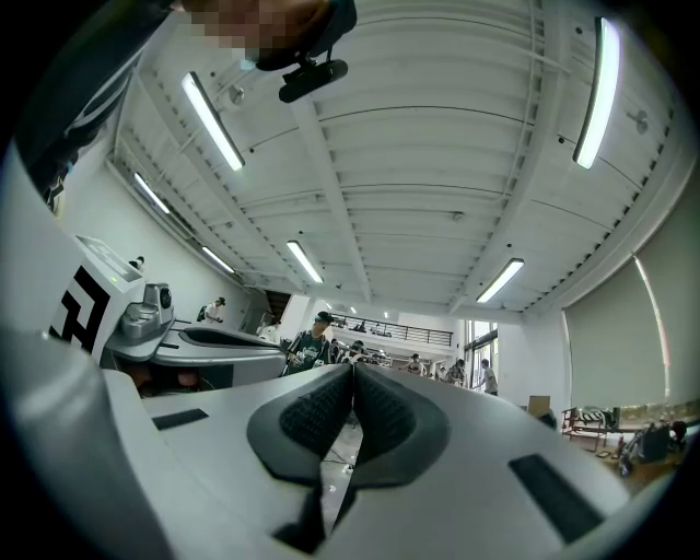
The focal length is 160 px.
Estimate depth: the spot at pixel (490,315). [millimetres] I'd say 3491 millimetres.
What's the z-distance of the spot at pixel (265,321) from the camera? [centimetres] I'd say 531.5 centimetres.
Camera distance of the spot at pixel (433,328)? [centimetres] It's about 604.2 centimetres away.
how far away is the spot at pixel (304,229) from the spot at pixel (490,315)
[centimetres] ~483.4 centimetres
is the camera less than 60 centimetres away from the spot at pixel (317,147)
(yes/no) No
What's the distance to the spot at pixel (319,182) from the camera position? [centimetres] 201.5 centimetres, roughly.
